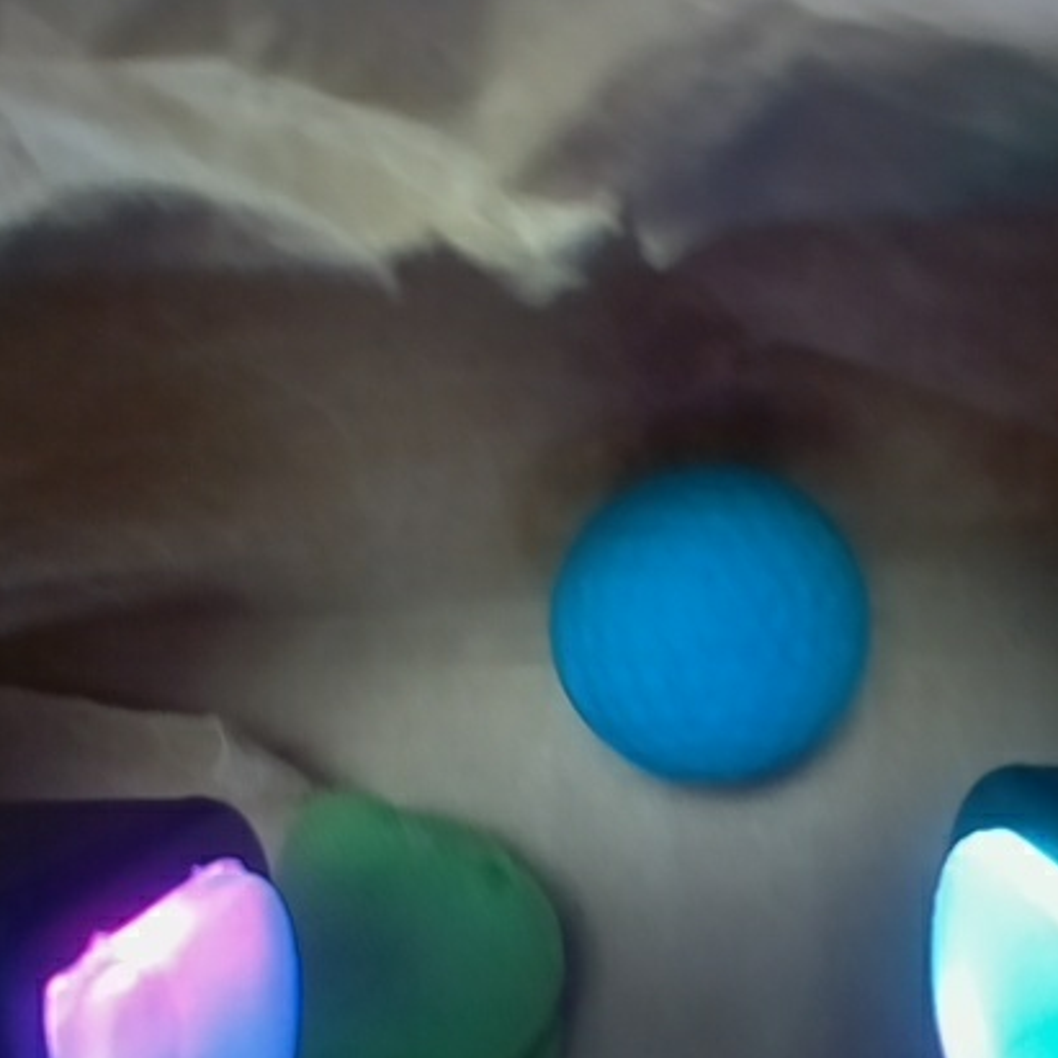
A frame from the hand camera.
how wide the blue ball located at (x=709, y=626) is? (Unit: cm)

3.9 cm.

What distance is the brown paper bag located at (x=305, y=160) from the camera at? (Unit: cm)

5.0 cm.

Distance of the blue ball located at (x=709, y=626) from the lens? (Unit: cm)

9.7 cm.

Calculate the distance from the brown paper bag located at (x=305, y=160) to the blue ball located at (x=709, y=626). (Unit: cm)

6.5 cm.

